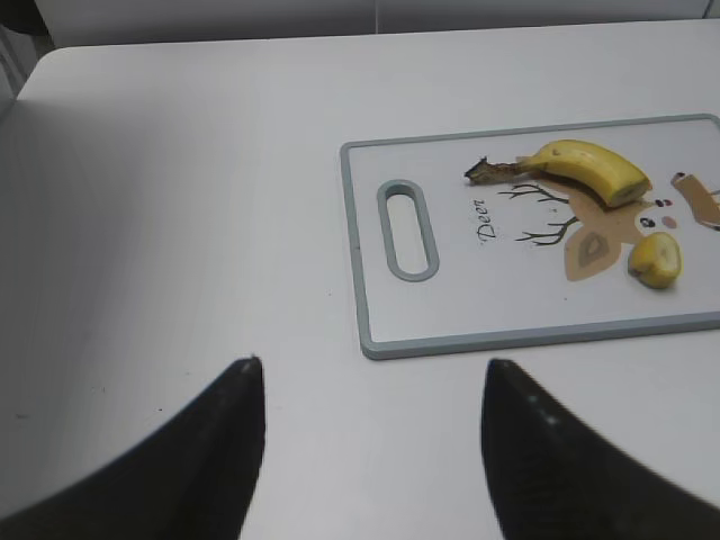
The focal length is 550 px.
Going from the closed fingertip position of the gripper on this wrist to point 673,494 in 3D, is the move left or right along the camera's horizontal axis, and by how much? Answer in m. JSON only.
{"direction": "right", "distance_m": 0.037}

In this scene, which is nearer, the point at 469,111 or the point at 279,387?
the point at 279,387

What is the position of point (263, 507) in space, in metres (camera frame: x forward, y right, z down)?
(0.320, -0.057, 0.147)

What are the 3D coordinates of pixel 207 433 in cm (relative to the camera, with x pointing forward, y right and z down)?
(8.6, -2.4, 2.8)

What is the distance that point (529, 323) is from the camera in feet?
1.28

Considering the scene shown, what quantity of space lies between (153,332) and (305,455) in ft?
0.47

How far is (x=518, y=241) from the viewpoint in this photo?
439mm

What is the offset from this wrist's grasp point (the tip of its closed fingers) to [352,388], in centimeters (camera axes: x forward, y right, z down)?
(24.7, -0.9, 5.8)

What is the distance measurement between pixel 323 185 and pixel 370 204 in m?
0.05

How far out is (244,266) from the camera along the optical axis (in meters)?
0.43

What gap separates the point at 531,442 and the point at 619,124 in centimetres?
51.7

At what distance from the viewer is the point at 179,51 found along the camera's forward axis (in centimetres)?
63.8

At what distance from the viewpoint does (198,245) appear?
0.45 metres

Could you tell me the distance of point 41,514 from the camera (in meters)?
0.07

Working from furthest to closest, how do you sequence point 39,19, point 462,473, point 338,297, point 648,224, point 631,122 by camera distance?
point 39,19
point 631,122
point 648,224
point 338,297
point 462,473

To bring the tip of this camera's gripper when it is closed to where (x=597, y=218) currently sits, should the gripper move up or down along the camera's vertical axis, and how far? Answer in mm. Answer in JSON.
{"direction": "up", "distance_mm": 60}

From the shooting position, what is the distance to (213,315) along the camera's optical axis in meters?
0.41

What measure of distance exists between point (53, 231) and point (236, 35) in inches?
14.02

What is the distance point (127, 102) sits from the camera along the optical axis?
57.5cm

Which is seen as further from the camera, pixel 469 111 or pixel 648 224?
pixel 469 111

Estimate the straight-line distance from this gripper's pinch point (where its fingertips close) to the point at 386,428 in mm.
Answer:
242

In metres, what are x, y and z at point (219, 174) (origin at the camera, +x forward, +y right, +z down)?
(0.503, -0.130, -0.071)

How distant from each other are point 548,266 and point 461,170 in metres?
0.12

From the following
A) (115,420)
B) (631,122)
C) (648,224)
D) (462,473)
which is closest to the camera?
(462,473)

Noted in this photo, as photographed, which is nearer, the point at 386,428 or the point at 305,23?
the point at 386,428

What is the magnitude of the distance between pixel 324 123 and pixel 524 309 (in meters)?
0.28

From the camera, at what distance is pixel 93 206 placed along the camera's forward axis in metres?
0.48
